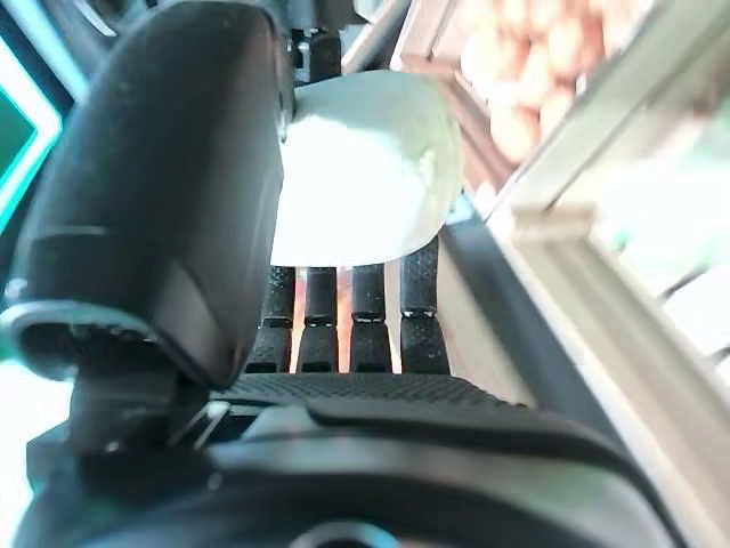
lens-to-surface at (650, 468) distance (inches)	10.5
